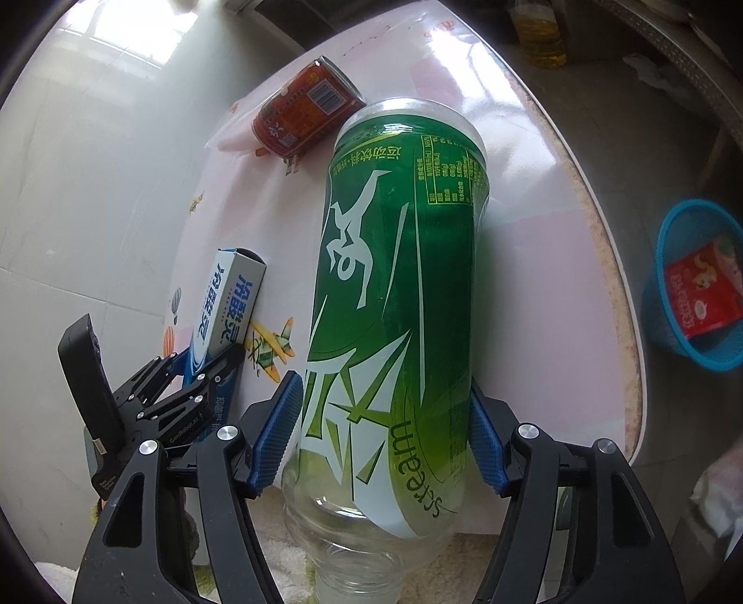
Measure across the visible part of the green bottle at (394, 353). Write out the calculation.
Real size ~ 5.7 cm
Endpoints: (308, 344), (470, 361)
Size in pixels = sqrt((470 - 308)**2 + (361 - 344)**2) = 163 px
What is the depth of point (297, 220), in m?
0.228
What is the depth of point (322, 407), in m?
0.088
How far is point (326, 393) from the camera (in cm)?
8.9
